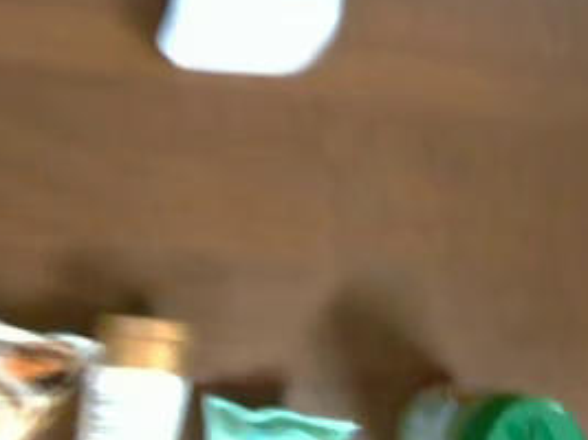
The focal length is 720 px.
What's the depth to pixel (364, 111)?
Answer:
Around 47.5 centimeters.
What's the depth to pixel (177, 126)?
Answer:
Around 42.0 centimeters.
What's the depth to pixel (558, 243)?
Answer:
Around 52.4 centimeters.
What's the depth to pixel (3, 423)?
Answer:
Around 32.0 centimeters.
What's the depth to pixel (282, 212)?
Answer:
Around 44.1 centimeters.
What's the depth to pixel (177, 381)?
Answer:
Around 35.5 centimeters.
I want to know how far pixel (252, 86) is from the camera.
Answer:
Approximately 44.4 centimeters.
